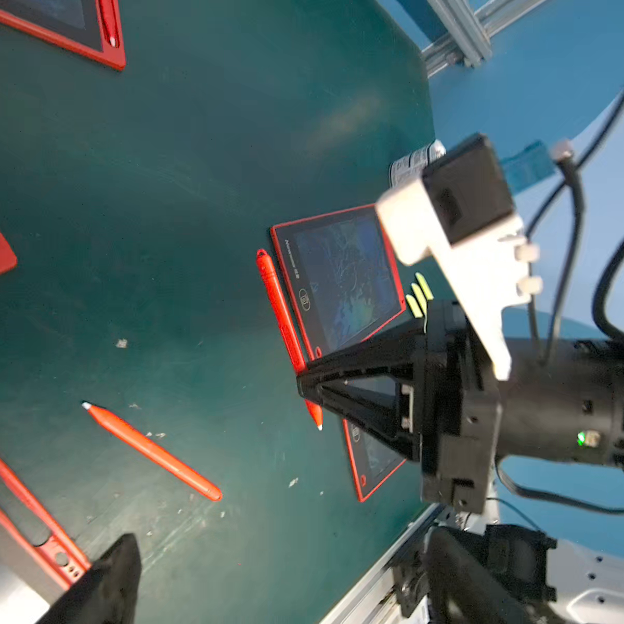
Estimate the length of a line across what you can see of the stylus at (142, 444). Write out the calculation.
True size ≈ 11.7 cm
Edges: (82, 402), (221, 499)
Apparent size = √((221 - 82)² + (499 - 402)²) = 169 px
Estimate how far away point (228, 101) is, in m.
0.304
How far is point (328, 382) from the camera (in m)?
0.204
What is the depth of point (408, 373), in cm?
18.1
